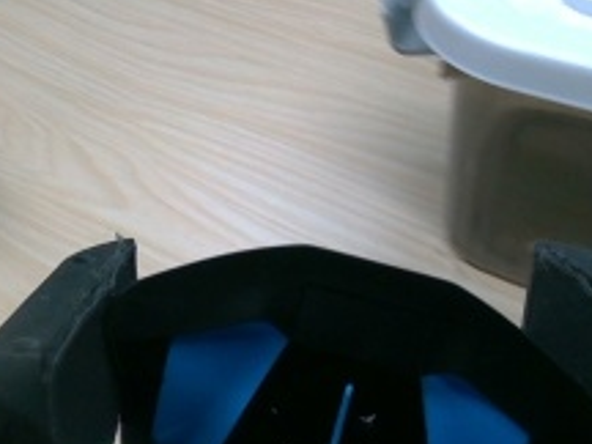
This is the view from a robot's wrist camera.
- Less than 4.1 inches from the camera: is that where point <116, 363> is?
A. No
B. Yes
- B
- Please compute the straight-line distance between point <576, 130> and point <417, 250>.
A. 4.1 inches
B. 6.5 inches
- A
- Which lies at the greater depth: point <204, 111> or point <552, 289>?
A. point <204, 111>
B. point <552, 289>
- A
